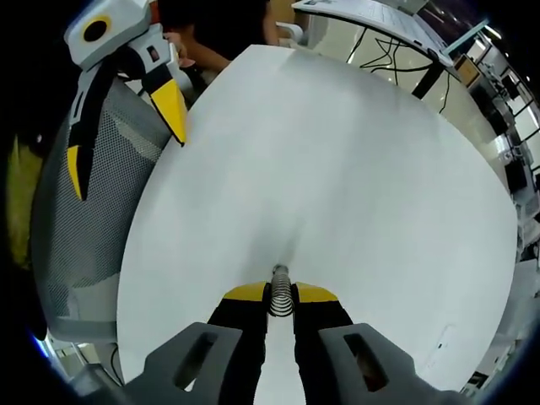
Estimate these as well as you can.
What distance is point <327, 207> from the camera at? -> About 0.205 m from the camera.
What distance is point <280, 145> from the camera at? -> About 0.223 m from the camera.
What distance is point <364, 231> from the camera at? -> About 0.198 m from the camera.
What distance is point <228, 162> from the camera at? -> About 0.219 m from the camera.
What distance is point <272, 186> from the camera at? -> About 0.211 m from the camera.
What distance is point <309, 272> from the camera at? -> About 0.189 m from the camera.
